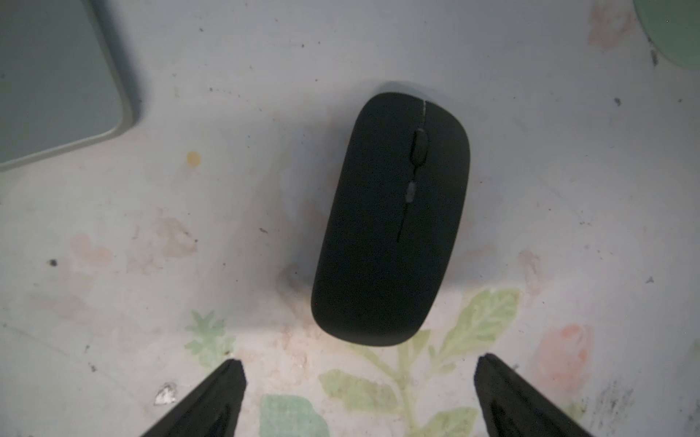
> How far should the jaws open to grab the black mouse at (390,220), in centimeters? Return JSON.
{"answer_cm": 5.9}
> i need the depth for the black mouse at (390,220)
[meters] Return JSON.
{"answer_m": 0.106}
